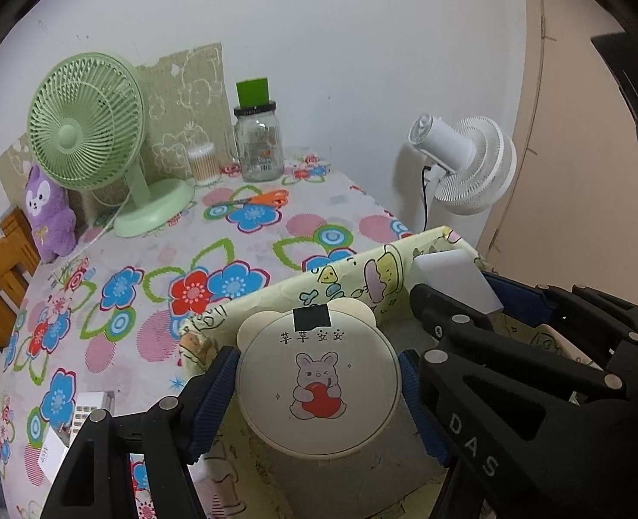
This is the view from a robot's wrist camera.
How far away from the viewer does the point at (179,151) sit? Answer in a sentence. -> Along the camera's viewing axis, the point at (179,151) is 472 millimetres out.
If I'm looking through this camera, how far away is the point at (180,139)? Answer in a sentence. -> In camera coordinates, the point at (180,139) has a depth of 459 millimetres.
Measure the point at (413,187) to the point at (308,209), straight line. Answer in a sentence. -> The straight-line distance between the point at (413,187) and the point at (308,209) is 569 millimetres.
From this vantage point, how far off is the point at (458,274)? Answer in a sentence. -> The distance from the camera to the point at (458,274) is 128 millimetres.
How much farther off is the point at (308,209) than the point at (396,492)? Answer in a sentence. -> The camera's distance to the point at (308,209) is greater than its distance to the point at (396,492) by 258 millimetres.
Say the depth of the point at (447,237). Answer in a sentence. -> The distance between the lens and the point at (447,237) is 180 millimetres.
